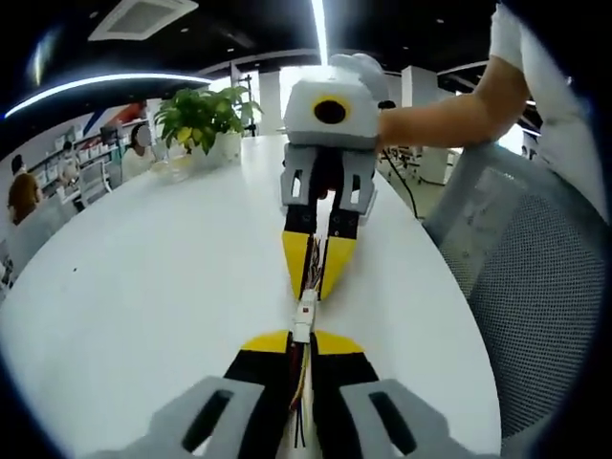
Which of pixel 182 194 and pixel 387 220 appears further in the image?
pixel 182 194

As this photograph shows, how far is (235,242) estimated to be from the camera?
25.3cm

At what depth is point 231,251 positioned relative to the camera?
9.26 inches

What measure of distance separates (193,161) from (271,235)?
51.3cm

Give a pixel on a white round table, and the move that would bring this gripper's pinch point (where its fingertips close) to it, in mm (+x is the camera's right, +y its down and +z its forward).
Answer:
[143,287], offset (-186, 8, 53)

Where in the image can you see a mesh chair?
(536,287)

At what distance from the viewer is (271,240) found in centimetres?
25.4

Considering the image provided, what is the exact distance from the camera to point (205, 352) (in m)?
0.126

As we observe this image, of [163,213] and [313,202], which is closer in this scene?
[313,202]

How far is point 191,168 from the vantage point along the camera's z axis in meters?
0.581

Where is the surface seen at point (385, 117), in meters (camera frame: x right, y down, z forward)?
(0.105, -0.154, 0.209)

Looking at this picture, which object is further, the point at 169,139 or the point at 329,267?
the point at 169,139

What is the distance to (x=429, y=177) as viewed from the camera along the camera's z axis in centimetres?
318.2

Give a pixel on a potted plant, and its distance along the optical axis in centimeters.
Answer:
(204, 120), 49.9 centimeters

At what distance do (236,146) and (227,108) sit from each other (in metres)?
0.143

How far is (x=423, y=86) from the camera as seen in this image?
313.6 cm

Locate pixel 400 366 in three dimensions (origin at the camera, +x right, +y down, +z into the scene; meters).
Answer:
(0.071, 0.095, 0.113)

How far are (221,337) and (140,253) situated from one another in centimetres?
21.1

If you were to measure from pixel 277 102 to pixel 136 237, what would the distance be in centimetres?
562.2

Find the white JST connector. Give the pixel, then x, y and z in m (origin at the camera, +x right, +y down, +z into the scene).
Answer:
[304,316], at (0.000, 0.054, 0.132)

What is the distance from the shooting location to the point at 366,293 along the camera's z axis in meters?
0.178
